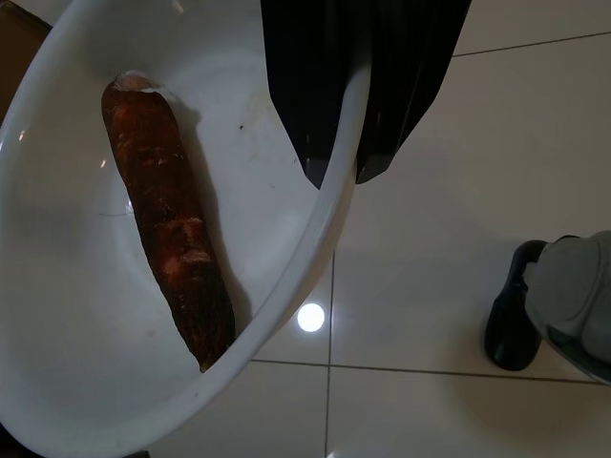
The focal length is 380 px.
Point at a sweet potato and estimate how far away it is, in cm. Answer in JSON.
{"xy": [172, 229], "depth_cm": 12.2}
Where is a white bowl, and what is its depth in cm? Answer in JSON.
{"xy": [57, 400], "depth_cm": 12.0}
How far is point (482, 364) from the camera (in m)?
0.551
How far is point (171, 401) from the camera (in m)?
0.086
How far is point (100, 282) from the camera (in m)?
0.158
